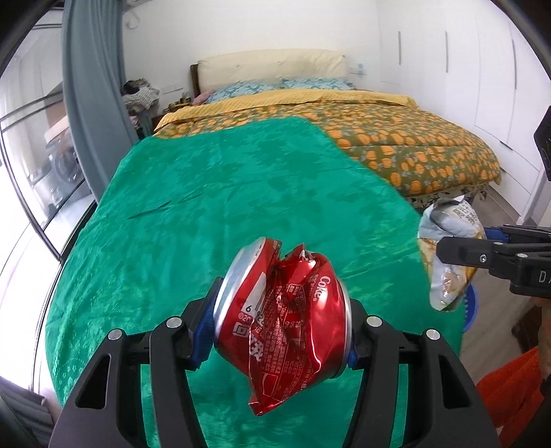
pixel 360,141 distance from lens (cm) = 56.6
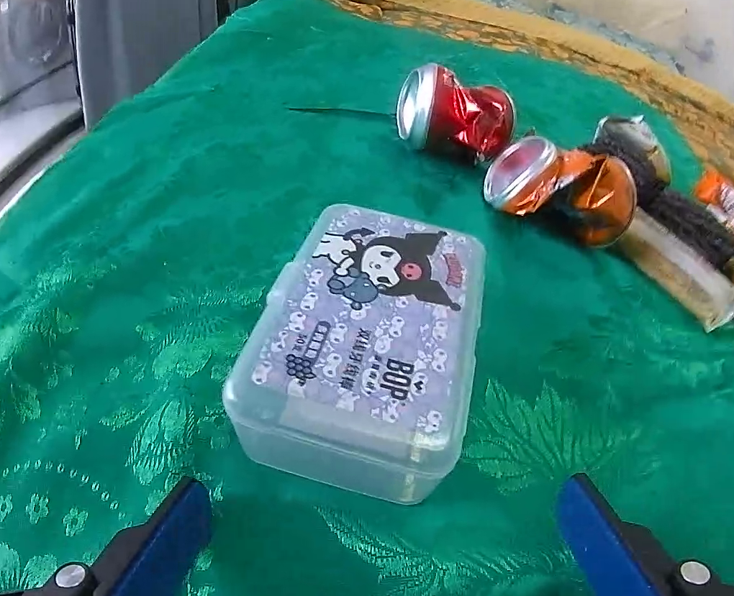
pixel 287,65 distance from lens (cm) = 40.6
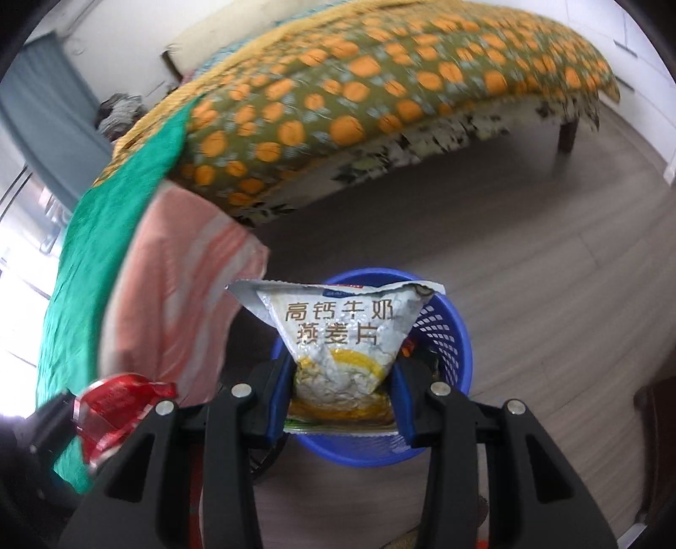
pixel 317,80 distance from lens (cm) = 33.9
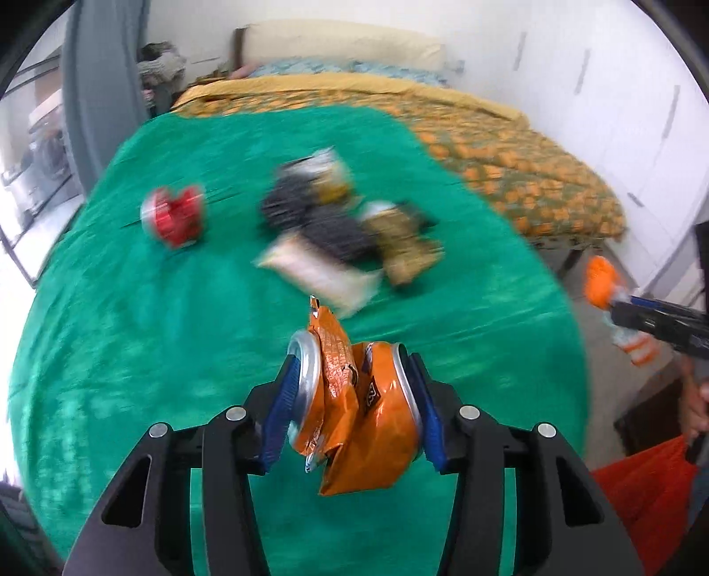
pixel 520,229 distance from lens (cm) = 56.2
